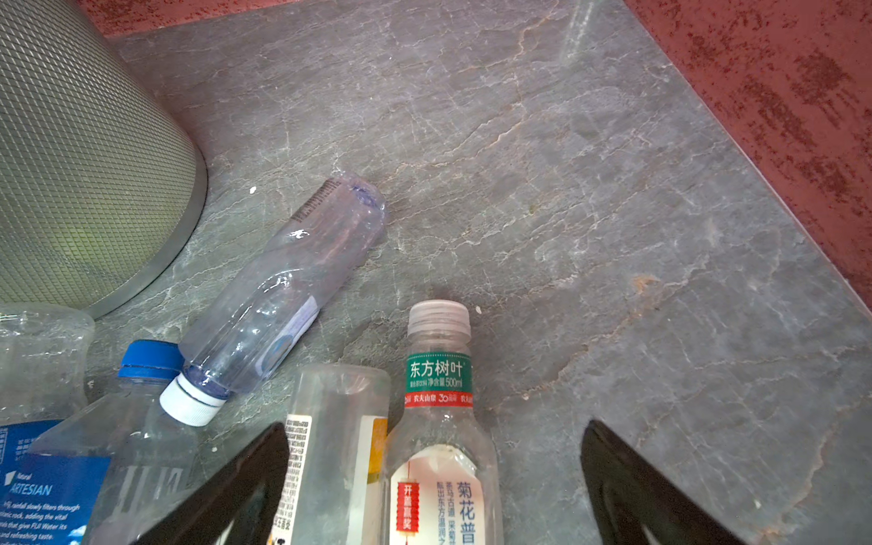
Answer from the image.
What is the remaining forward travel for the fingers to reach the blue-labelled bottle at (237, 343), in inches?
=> roughly 3.4 in
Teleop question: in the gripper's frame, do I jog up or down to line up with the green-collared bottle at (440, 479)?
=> down
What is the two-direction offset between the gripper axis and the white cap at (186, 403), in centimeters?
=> left 14.7 cm, then down 6.7 cm
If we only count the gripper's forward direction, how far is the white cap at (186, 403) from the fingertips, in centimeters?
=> roughly 7.1 cm
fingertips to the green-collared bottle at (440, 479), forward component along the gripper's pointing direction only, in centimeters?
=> roughly 2.5 cm
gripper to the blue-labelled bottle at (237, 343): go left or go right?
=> left
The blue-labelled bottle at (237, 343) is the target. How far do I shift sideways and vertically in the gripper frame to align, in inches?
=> left 4.6 in, then down 1.5 in
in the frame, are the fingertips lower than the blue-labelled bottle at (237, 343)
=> yes
